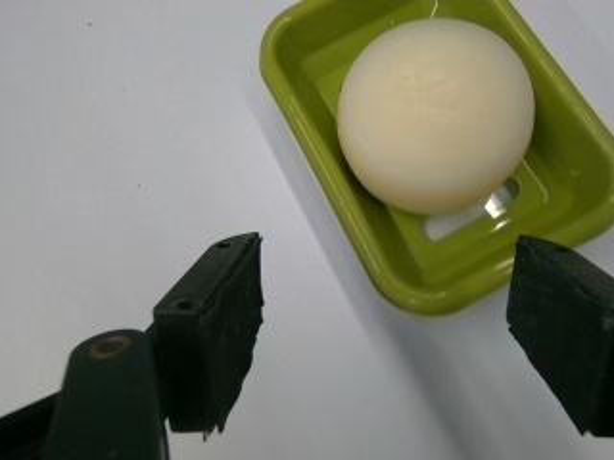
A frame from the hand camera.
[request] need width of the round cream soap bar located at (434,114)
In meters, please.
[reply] 0.067 meters.
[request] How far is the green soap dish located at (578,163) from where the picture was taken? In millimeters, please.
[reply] 147 millimeters.
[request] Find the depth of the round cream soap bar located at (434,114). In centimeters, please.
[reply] 13.1 centimeters.
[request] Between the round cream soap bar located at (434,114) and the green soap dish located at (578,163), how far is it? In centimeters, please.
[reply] 5.8 centimeters.
